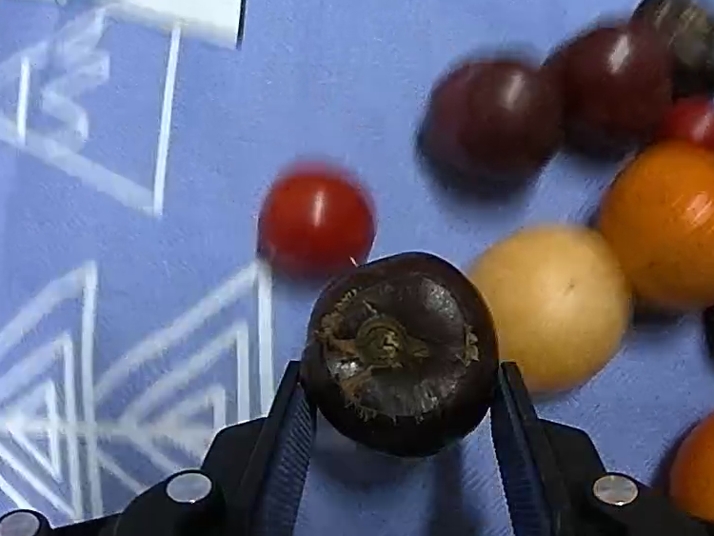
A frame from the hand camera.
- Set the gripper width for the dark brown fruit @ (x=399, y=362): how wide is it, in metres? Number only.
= 0.037
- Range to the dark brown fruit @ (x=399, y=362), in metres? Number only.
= 0.108
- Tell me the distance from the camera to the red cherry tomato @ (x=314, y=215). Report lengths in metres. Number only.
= 0.143
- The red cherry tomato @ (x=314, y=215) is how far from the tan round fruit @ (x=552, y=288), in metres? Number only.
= 0.060
